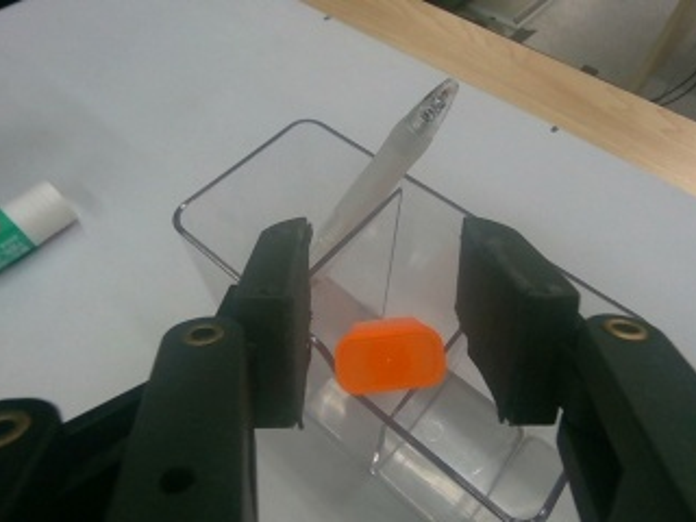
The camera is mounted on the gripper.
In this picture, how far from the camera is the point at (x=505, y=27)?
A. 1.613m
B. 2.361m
A
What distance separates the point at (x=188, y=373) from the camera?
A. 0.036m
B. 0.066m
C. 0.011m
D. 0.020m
B
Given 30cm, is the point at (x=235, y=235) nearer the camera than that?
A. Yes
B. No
A
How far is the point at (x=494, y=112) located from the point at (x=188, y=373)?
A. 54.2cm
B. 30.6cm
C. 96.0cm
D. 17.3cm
B
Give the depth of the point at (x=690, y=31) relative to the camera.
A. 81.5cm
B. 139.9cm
B
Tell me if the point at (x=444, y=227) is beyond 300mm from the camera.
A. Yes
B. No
B
